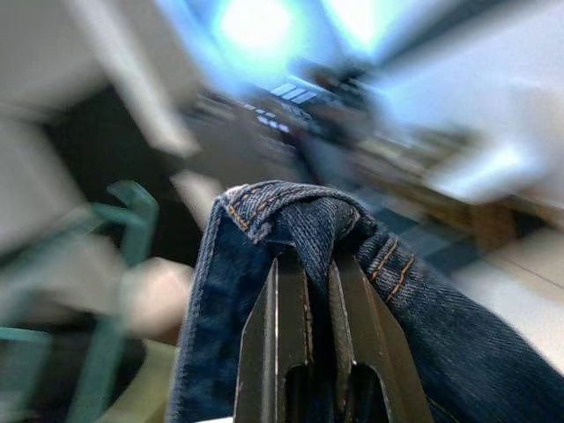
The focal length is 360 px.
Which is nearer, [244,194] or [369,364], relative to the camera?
[369,364]

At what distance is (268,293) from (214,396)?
0.225ft

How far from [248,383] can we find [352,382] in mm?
19

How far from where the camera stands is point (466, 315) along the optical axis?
3.84 inches

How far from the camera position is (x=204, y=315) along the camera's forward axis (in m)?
0.120

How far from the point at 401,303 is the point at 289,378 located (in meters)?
0.045

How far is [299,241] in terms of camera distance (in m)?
0.091

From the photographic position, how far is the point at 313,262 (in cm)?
8.6

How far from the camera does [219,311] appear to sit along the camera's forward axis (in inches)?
4.75

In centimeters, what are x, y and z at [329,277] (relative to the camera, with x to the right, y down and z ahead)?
(1.2, 1.7, 8.6)

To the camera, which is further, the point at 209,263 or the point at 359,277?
the point at 209,263

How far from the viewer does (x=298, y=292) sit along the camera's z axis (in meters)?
0.078

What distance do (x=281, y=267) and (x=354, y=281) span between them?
0.056 ft

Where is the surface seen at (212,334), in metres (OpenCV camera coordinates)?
(-0.023, 0.043, 0.121)

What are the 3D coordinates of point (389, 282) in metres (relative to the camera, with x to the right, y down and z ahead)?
(0.030, 0.021, 0.099)

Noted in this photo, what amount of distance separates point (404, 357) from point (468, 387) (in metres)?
0.040

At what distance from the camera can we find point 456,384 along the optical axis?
0.094 meters

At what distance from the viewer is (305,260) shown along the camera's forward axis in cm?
8.7

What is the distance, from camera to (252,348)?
0.231 feet
